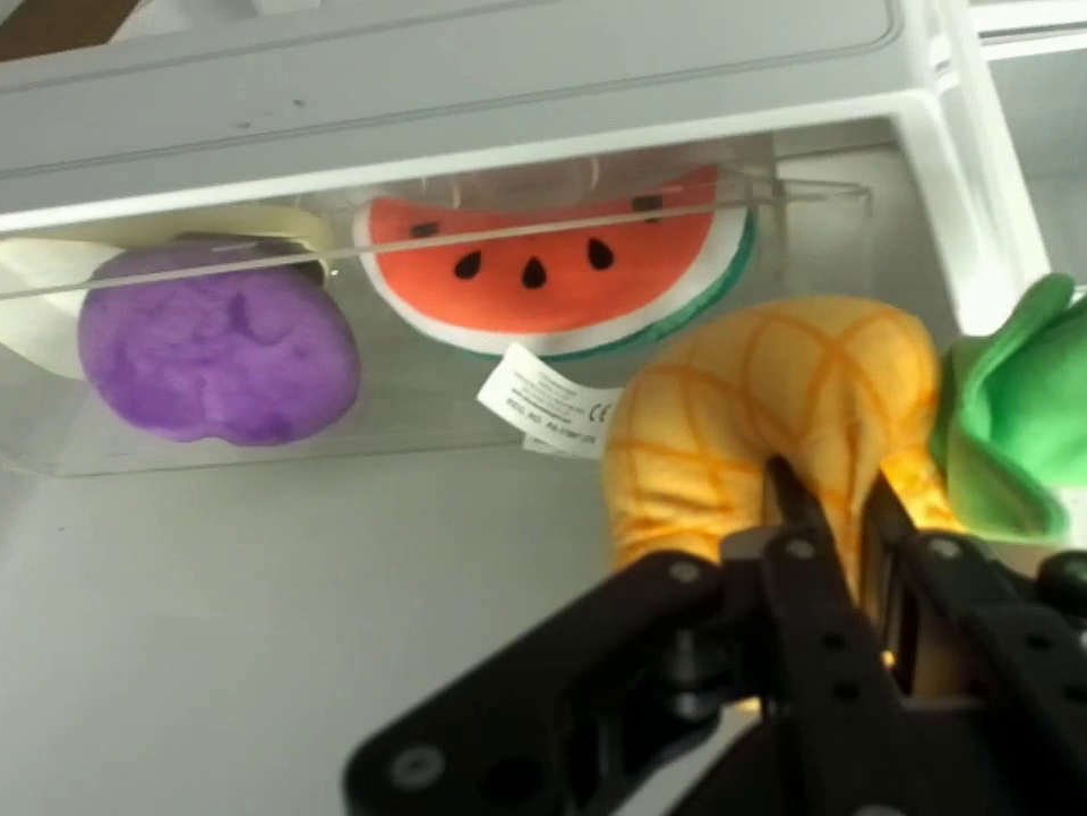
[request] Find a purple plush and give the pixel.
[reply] (x=221, y=350)
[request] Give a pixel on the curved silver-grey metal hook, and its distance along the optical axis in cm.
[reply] I can't find the curved silver-grey metal hook in this picture.
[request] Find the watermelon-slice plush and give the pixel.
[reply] (x=549, y=278)
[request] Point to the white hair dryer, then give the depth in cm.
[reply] I don't see any white hair dryer in this image.
